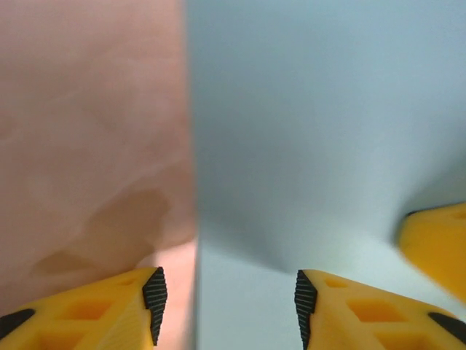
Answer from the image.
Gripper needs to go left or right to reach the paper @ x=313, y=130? right
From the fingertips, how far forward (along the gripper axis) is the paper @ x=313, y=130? 4.5cm
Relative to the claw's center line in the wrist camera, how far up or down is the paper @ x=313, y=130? 3.8cm up
